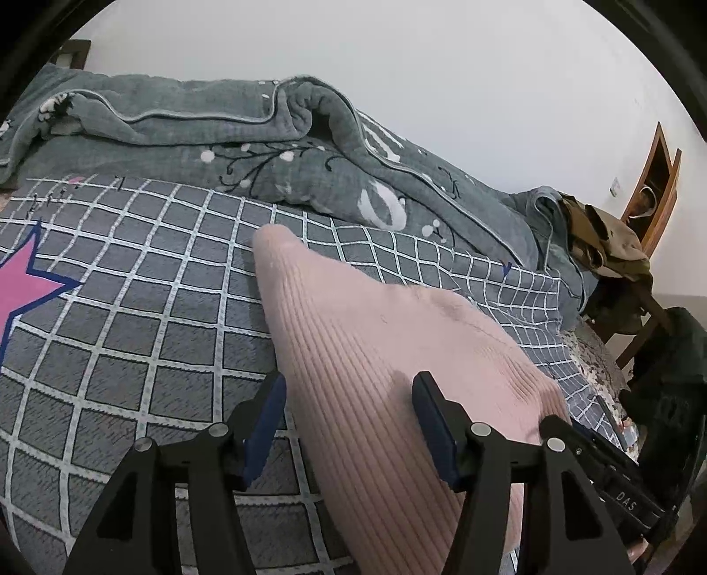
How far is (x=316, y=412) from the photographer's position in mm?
119

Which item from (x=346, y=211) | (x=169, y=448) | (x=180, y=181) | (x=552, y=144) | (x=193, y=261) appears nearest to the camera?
(x=169, y=448)

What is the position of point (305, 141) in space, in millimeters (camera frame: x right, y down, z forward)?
(-65, -249, 349)

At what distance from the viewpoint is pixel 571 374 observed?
399mm

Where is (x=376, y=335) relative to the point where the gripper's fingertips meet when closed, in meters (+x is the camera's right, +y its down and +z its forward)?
(0.016, -0.019, 0.029)

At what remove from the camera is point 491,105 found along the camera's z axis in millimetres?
614

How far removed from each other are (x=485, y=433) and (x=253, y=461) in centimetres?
7.2

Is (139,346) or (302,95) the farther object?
(302,95)

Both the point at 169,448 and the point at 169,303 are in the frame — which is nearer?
the point at 169,448

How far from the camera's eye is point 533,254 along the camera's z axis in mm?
535

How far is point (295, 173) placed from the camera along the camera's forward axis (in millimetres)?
330

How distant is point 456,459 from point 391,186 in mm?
410

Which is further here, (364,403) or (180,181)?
(180,181)

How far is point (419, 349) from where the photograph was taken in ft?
0.537

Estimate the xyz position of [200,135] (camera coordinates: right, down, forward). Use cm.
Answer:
(-19.6, -22.7, 26.6)

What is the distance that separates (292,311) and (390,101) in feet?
2.445

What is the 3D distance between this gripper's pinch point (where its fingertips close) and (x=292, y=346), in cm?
3.6

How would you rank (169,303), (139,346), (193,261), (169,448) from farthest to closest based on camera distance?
(193,261) > (169,303) > (139,346) > (169,448)

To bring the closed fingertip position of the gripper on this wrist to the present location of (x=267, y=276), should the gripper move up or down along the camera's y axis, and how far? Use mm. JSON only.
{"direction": "up", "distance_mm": 59}

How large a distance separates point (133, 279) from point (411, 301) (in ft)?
0.783

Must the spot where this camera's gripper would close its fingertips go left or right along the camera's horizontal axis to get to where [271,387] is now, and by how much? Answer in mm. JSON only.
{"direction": "left", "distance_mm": 30}

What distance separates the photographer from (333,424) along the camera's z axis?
0.365 ft

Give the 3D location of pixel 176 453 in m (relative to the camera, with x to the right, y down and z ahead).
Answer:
(-0.053, 0.044, 0.062)

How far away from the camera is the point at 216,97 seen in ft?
0.919

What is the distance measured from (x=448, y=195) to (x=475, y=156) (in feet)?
1.520

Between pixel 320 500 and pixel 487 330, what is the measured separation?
191mm

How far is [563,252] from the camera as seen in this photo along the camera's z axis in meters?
0.519
